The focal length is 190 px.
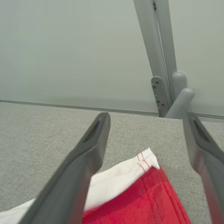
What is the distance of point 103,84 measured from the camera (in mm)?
632

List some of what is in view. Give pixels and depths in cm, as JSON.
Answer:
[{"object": "metal post", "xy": [158, 42], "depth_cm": 44.5}, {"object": "garment", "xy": [139, 201], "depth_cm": 18.3}]

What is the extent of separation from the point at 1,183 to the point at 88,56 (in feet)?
1.349

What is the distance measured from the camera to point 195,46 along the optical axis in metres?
0.411

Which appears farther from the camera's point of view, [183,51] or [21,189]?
[183,51]

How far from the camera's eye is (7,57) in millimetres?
755

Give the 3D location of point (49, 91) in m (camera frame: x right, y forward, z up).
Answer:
(-0.253, 0.808, 0.084)

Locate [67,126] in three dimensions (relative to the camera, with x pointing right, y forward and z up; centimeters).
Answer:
(-6.9, 30.6, -2.2)

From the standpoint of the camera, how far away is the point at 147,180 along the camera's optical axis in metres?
0.194

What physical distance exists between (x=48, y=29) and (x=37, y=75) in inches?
9.58

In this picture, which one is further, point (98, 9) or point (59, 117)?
point (98, 9)

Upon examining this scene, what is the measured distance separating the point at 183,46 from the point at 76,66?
351 mm

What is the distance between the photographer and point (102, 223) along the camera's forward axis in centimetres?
18.2

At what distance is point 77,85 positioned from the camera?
697 mm

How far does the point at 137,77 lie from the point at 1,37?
49.9 cm

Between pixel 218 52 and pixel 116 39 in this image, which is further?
pixel 116 39

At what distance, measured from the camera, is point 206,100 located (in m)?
0.507

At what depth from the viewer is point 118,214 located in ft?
0.598
